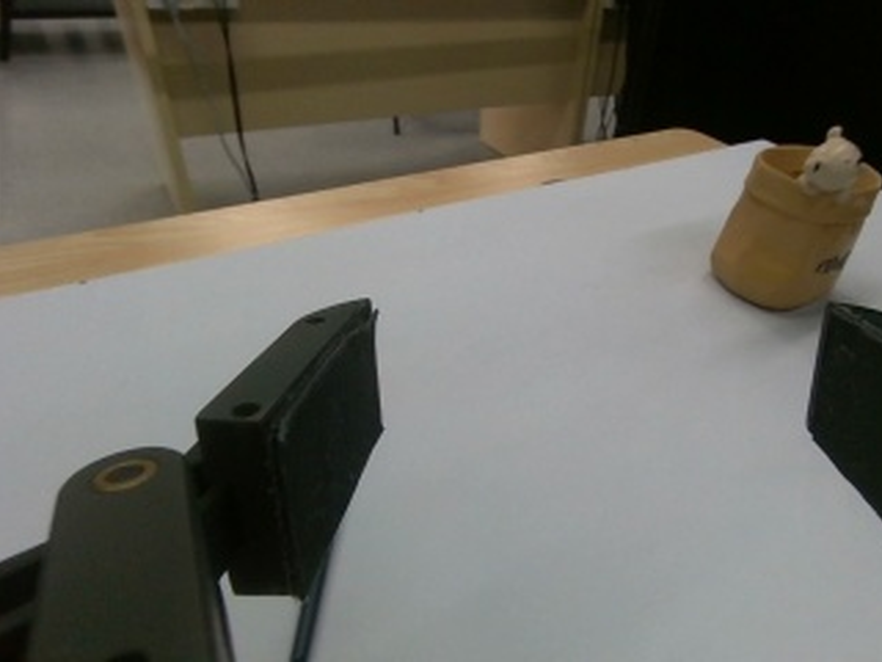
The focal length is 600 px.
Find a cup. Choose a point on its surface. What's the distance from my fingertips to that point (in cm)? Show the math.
Where the fingertips would meet: pixel (587, 341), depth: about 11.2 cm
Cup: pixel (789, 241), depth: about 33.6 cm
Ahead = object depth - fingertip depth = 33.6 - 11.2 = 22.4 cm
Right of the fingertips: about 13.4 cm
Down from the fingertips: about -5.3 cm
Total distance = sqrt(ahead^2 + right^2 + down^2) = sqrt(22.4^2 + 13.4^2 + (-5.3)^2) = 26.6 cm
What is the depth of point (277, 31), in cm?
134.2
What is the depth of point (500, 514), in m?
0.23
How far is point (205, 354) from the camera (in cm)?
28.1
